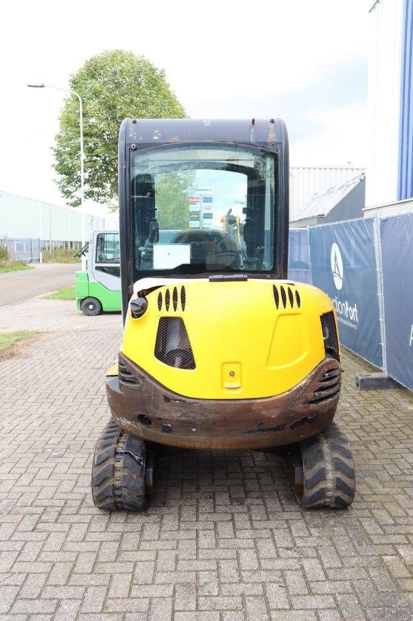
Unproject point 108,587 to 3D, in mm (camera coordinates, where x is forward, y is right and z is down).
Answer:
(3004, -524, 1480)

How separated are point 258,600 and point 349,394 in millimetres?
4206

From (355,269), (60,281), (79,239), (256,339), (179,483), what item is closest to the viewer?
(256,339)

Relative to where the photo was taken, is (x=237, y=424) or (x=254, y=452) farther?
(x=254, y=452)

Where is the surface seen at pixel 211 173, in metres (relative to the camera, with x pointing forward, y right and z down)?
(4.73, 0.04, -1.16)

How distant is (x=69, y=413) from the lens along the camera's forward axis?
6.12 meters

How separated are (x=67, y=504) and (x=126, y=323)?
1435mm

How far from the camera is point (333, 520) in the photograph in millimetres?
3686

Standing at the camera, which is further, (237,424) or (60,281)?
(60,281)

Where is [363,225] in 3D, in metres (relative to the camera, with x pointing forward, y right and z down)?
(7.88, 2.20, -1.19)

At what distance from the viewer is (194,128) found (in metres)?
4.70

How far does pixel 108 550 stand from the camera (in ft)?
11.1

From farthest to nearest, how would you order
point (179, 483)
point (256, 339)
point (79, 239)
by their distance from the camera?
point (79, 239) → point (179, 483) → point (256, 339)

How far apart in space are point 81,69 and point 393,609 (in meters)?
35.4

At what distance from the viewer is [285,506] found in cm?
391

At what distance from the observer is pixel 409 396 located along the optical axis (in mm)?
6691

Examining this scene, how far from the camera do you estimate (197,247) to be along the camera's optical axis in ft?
15.6

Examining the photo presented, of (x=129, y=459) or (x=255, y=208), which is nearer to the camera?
(x=129, y=459)

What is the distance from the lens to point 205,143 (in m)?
4.67

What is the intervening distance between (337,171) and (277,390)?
24.8 m

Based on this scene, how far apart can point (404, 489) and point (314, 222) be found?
650 inches

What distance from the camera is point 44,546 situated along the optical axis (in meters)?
3.43

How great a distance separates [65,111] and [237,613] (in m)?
34.6
